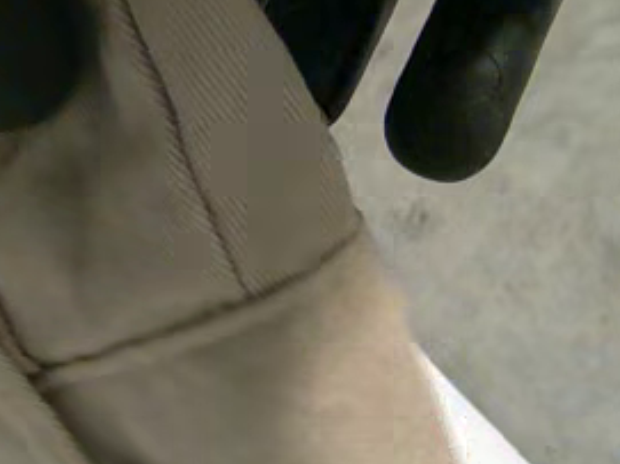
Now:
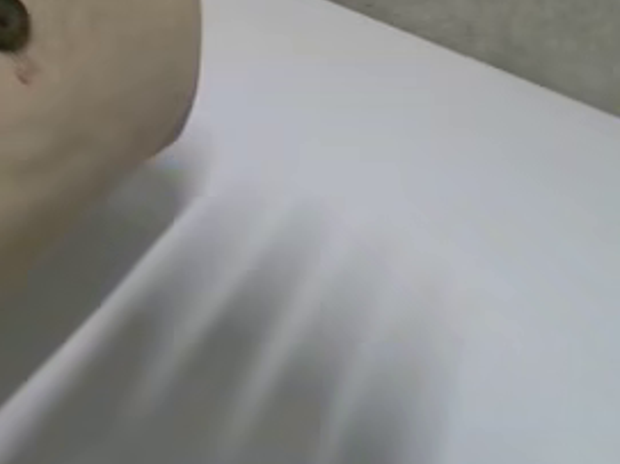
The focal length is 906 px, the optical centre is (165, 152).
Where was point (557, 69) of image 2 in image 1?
[492, 399]
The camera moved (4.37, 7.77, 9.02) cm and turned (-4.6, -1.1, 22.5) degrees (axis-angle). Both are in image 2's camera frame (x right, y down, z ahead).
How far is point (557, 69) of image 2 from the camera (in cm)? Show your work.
Match in image 1: (492, 399)
Lens distortion: small
Without the rotation = (492, 399) rotated by (4.6, 1.1, -22.5) degrees = (563, 180)
Disparity in y = 180 - 69 = 111 px
Pixels from centre = 180 - 152 = 28 px
Depth = (focal length * move down - pixels from centre * move ahead) / disparity = (906 * 7.77 - 28 * 9.02) / 111 = (7039.62 - 252.56) / 111 = 6787.06 / 111 = 61.1 cm
